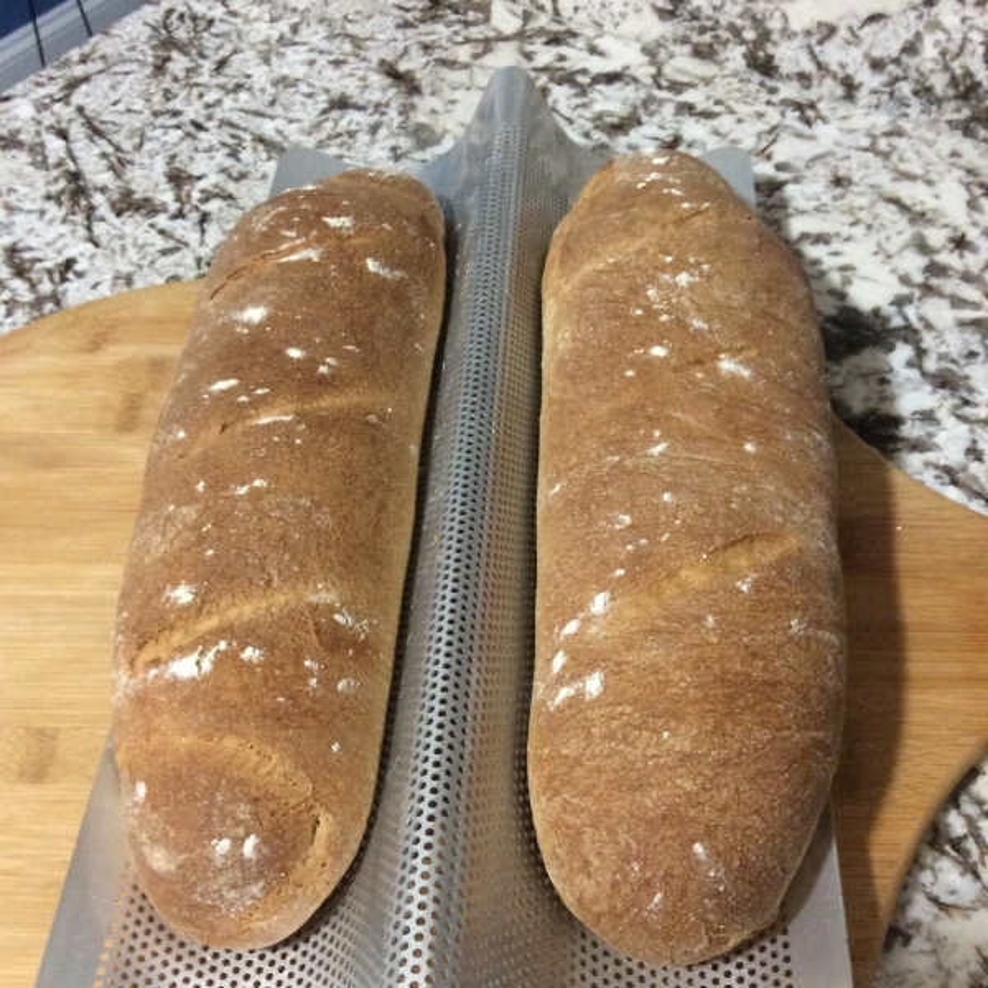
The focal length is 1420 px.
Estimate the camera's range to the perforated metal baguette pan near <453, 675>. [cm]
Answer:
That's 46cm.
